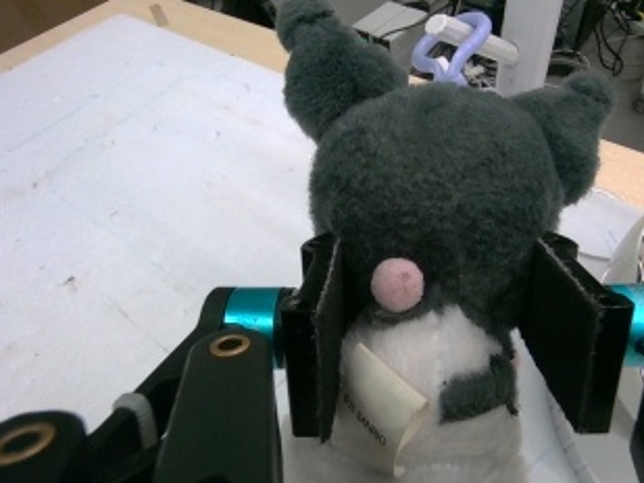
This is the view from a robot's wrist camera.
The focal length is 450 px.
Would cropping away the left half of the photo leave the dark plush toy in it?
Yes.
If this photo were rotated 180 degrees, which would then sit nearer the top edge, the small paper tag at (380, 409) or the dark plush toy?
The small paper tag.
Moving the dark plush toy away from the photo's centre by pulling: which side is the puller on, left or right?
Right.
